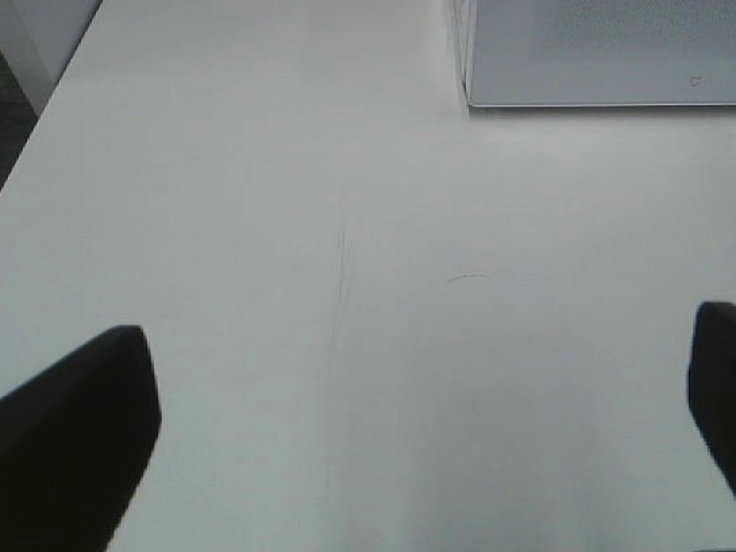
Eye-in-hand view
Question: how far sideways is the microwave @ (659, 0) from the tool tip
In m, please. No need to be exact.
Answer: Right by 0.17 m.

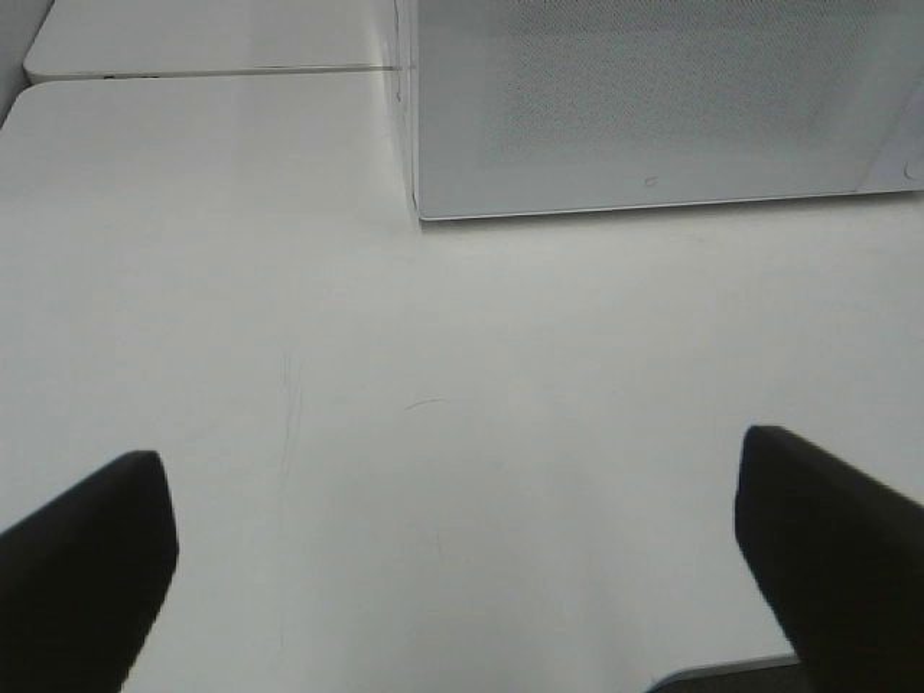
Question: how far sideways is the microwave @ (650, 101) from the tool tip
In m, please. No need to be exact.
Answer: Right by 0.14 m.

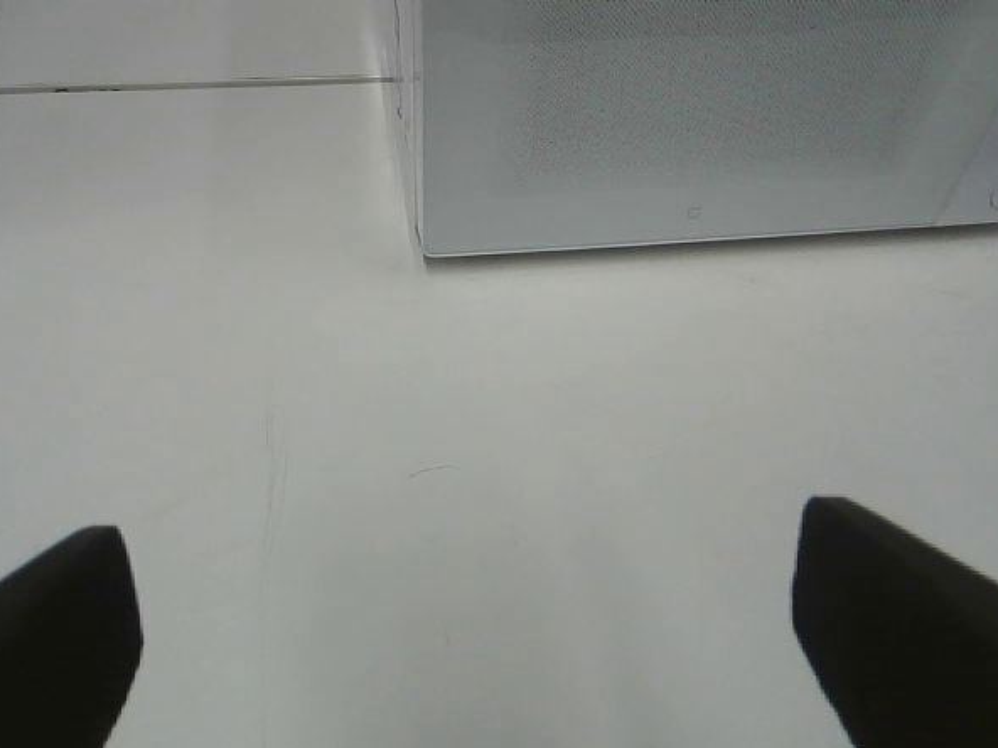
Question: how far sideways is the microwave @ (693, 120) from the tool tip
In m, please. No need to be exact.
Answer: Right by 0.14 m.

